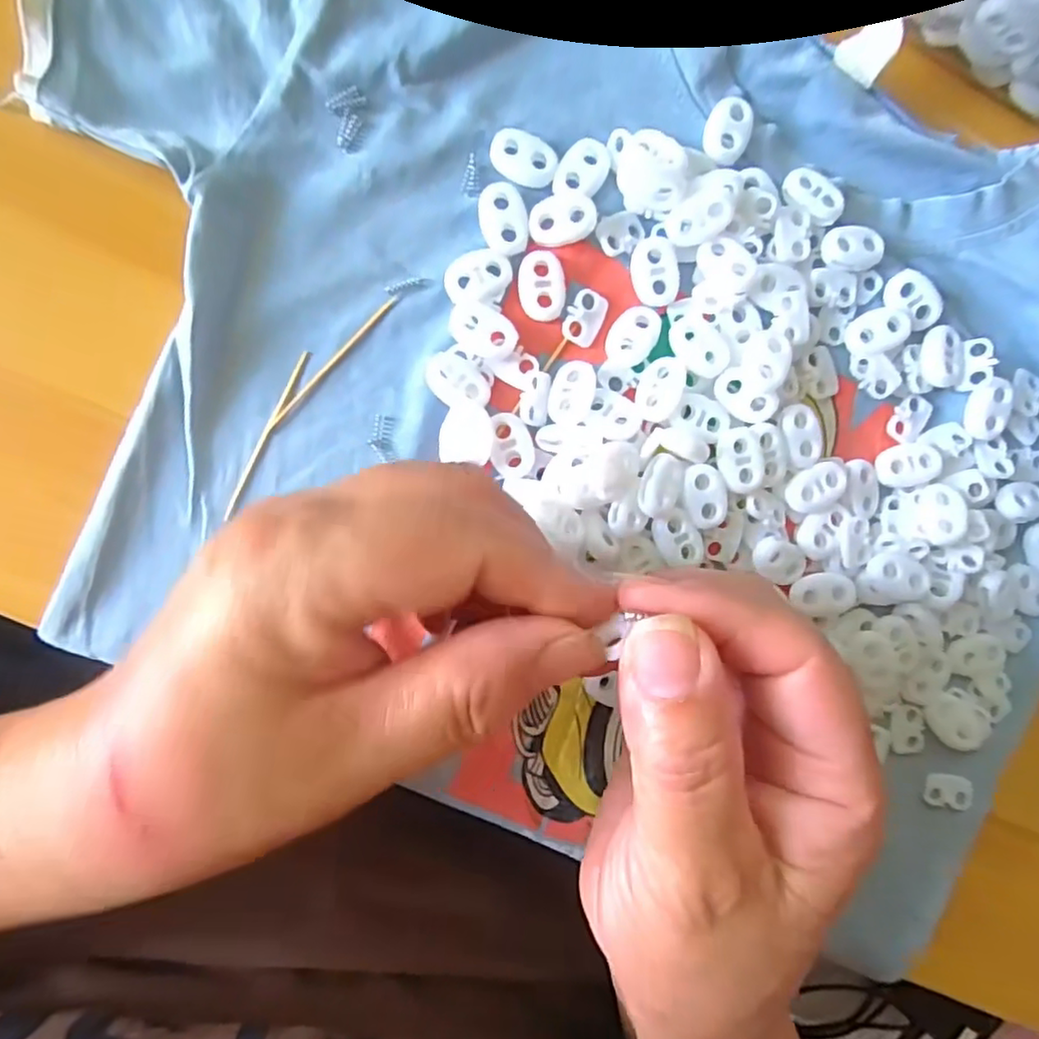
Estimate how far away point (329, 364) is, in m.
0.20
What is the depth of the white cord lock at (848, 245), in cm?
22.3
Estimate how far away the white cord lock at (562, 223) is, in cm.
20.9
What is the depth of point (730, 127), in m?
0.21
